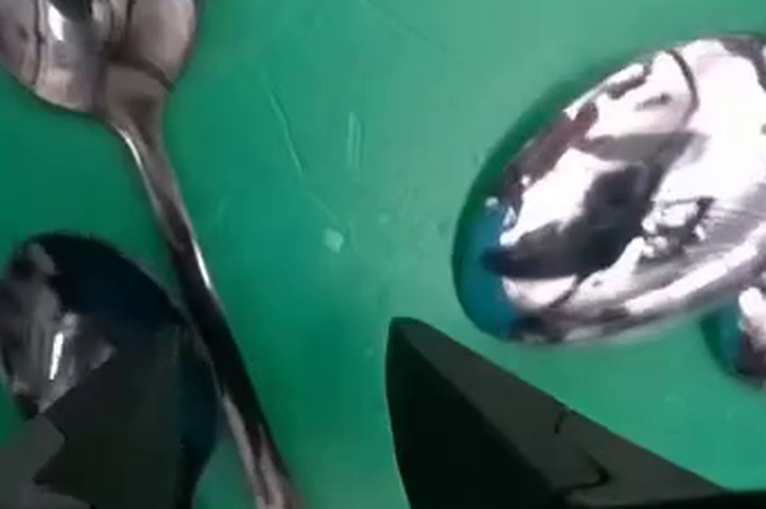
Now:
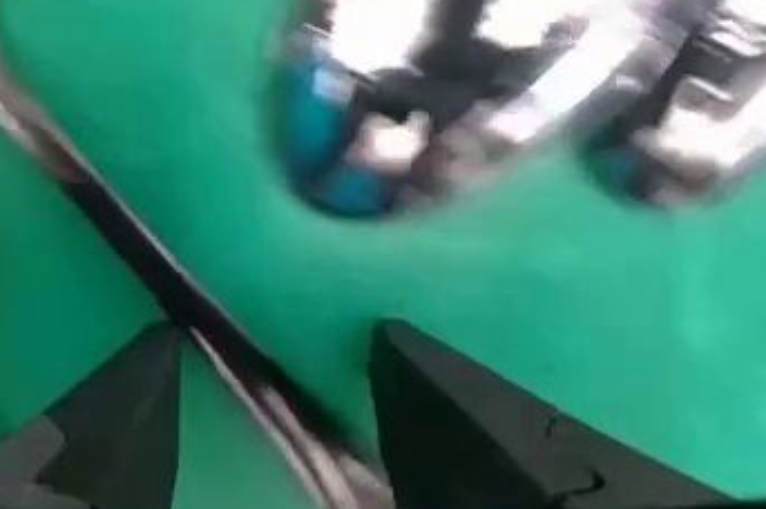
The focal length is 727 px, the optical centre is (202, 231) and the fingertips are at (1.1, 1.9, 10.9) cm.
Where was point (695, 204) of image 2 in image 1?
out of view
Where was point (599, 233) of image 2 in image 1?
[703, 389]
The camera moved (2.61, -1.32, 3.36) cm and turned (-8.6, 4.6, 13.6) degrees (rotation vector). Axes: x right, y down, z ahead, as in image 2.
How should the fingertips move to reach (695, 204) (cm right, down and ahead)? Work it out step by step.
Same point in image 1: out of view, so can't triangulate
Depth by eye: about 11.0 cm
Right of the camera = (x - centre x) * depth / focal length = (695 - 202) * 11.0 / 727 = 7.5 cm
Down from the camera = (y - centre y) * depth / focal length = (204 - 231) * 11.0 / 727 = -0.4 cm
Offset = (right, down, depth) - fingertips = (7.5, -0.4, 11.0) - (1.1, 1.9, 10.9) = (6.4, -2.3, 0.1) cm
Would the fingertips close on that exact spot? no
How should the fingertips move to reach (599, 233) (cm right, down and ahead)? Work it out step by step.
Same point in image 1: (703, 389)
Lens distortion: small
With the camera's turn undone = (703, 389) rotated by (8.6, -4.6, -13.6) degrees = (627, 166)
Shift in y = 166 - 233 = -67 px
Pixels from centre = 166 - 231 = -65 px
Depth = (focal length * move down - pixels from centre * move ahead) / shift = (727 * (-1.32) - (-65) * 3.36) / (-67) = (-959.64 - (-218.4)) / (-67) = -741.24 / (-67) = 11.1 cm
Right of the camera = (x - centre x) * depth / focal length = (599 - 202) * 11.1 / 727 = 6.1 cm
Down from the camera = (y - centre y) * depth / focal length = (233 - 231) * 11.1 / 727 = 0.0 cm
Offset = (right, down, depth) - fingertips = (6.1, 0.0, 11.1) - (1.1, 1.9, 10.9) = (5.0, -1.9, 0.2) cm
Would the fingertips close on that exact spot? no
